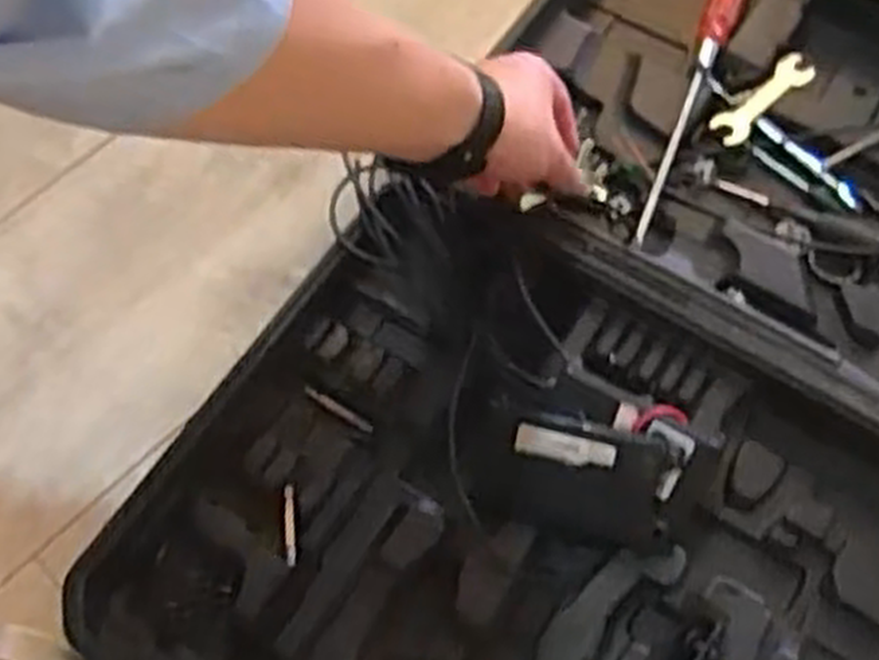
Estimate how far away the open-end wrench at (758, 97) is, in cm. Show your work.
Edges: (718, 140), (806, 60)
Actual size across the view ~ 8.1 cm
Size in pixels = sqrt((806 - 718)**2 + (140 - 60)**2) = 119 px
Focal length ~ 1070 px
Distance from the camera = focal length * actual size / size in pixels = 1070 * 8.1 / 119 = 72.8 cm
